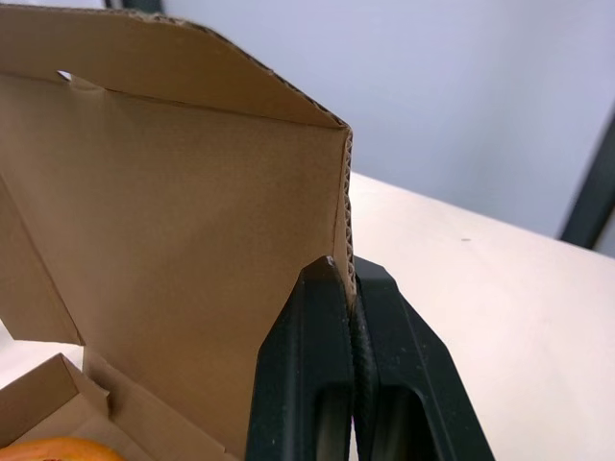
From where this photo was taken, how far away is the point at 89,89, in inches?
5.2 inches.

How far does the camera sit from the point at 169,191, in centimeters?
13.0 centimeters.

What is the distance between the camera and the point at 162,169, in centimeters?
12.8 centimeters.

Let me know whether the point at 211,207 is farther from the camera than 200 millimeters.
No.

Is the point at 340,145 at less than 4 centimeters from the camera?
No.

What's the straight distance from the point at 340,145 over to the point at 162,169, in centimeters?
6.9 centimeters.

